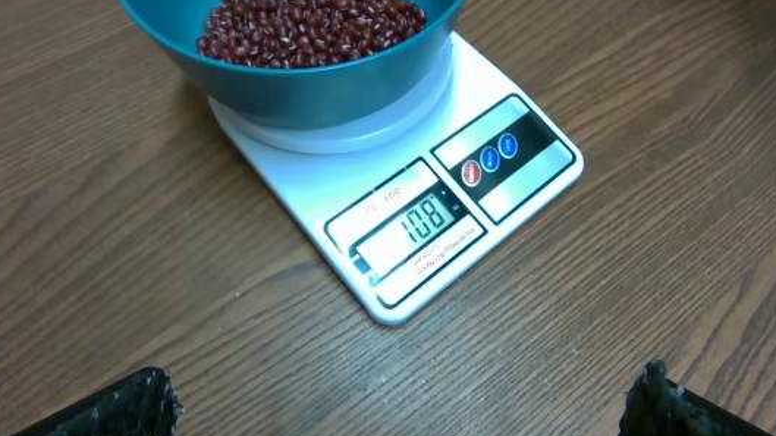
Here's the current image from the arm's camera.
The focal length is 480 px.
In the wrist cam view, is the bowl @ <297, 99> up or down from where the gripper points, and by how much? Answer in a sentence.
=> Offset is 33 mm up.
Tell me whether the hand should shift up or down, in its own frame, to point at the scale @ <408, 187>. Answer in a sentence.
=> For pointing at the scale @ <408, 187>, the required vertical shift in the gripper's own frame is down.
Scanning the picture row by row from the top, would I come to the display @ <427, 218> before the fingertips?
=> Yes.
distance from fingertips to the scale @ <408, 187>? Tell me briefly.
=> Close to 169 mm.
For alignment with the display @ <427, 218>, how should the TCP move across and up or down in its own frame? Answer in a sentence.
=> It's 11 mm right and 33 mm down in the gripper's frame.
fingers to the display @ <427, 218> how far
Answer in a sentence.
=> I'd put it at 160 mm.
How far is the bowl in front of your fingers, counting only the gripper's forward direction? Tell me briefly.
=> Close to 132 mm.
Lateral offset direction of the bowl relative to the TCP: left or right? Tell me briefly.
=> left
